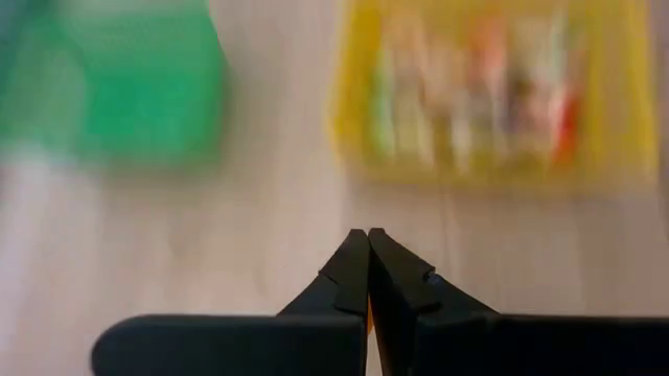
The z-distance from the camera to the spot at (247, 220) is 9.0 in.
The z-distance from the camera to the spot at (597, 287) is 7.3 in.
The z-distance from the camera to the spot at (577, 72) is 7.5 in.
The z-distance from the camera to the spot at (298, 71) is 9.9 in.
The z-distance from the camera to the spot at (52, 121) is 10.0 in.
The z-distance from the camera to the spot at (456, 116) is 7.9 in.
